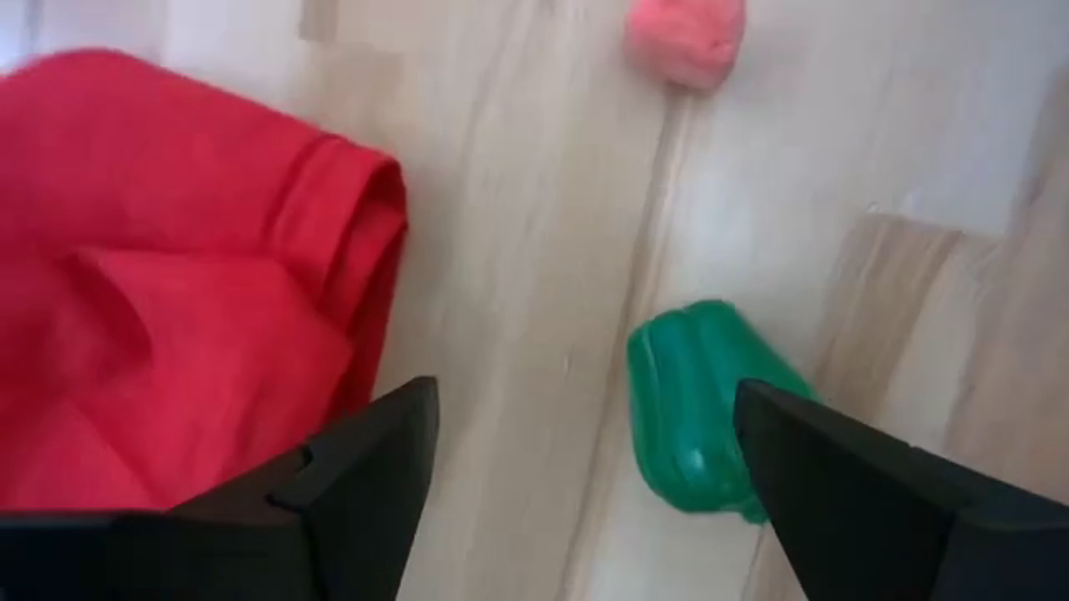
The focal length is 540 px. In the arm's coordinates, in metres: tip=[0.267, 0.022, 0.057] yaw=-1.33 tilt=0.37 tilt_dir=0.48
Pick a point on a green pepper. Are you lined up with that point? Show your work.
Green pepper: at (710, 418)
Where the gripper would land: (590, 361)
Offset right in the picture ≈ 0.033 m
Offset up in the picture ≈ -0.012 m
Picture right, in the arm's axes = (cos(yaw), sin(yaw)) = (cos(-1.33), sin(-1.33)) = (0.238, -0.971)
Picture up, in the arm's axes = (-sin(yaw), cos(yaw)) = (0.971, 0.238)
Move = offset right * picture right + offset up * picture up = 0.033 * (0.238, -0.971) + (-0.012) * (0.971, 0.238) = (-0.004, -0.035) m
New position = tip + move = (0.267, 0.022) + (-0.004, -0.035) = (0.263, -0.013) m
Distance to move = sqrt((-0.004)^2 + (-0.035)^2) = 0.035 m
Lined up (within 0.02 m)? 0.035 >= 0.02, so no
